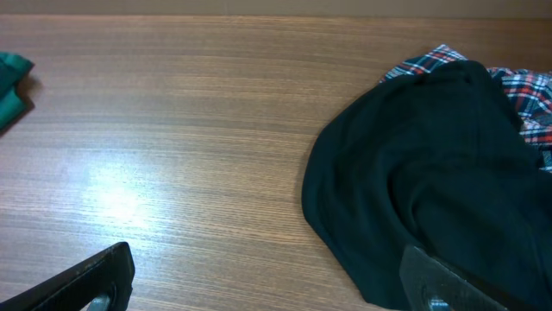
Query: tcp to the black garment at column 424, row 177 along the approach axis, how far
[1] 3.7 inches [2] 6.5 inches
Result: 2
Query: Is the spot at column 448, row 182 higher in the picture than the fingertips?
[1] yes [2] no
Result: 1
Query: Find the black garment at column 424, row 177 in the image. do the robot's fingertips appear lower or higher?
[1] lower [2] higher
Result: 1
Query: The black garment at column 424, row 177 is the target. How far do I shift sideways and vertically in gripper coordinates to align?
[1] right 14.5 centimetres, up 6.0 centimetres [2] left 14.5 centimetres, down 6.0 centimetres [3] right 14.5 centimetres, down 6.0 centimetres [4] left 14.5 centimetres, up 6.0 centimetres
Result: 3
